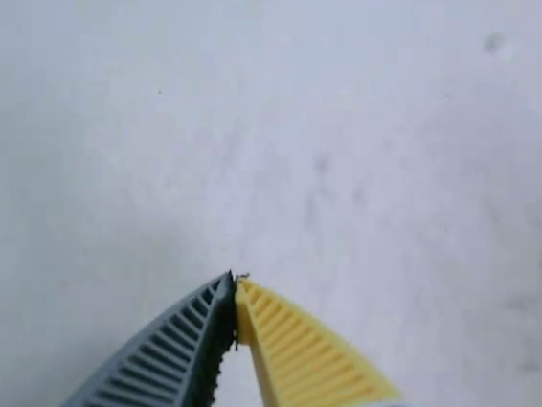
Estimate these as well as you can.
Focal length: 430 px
point x=100, y=160 distance from viewpoint - 0.197 m
camera range to the table seen at x=240, y=115 - 0.213 m
point x=268, y=107 distance to camera - 0.216 m
